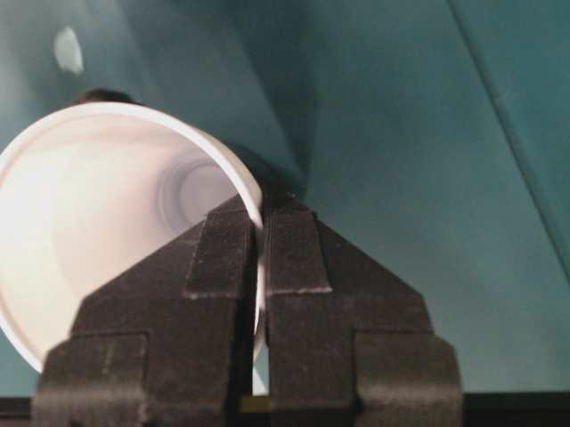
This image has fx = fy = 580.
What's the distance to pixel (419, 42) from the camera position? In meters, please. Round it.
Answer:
Looking through the camera, pixel (419, 42) is about 0.22m away.
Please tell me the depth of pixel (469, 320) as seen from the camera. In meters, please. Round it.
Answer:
Pixel (469, 320) appears at a camera distance of 0.25m.
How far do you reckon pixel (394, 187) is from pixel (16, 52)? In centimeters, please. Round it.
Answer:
From pixel (394, 187) to pixel (16, 52) it is 16cm.
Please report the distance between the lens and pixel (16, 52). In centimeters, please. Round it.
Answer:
The range from the camera to pixel (16, 52) is 23cm.
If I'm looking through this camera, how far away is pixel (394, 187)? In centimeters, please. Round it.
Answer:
The z-distance from the camera to pixel (394, 187) is 24cm.
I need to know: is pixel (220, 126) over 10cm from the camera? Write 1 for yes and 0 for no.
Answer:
1
